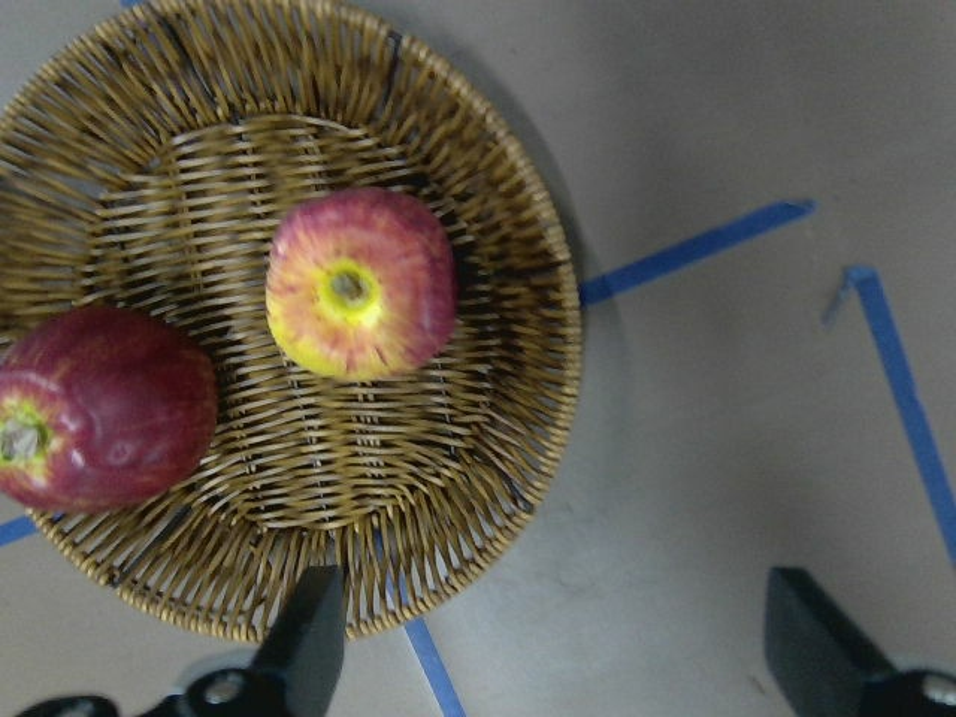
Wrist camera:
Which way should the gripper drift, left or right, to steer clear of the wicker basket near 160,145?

right

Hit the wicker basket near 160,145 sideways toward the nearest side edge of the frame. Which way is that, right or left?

left

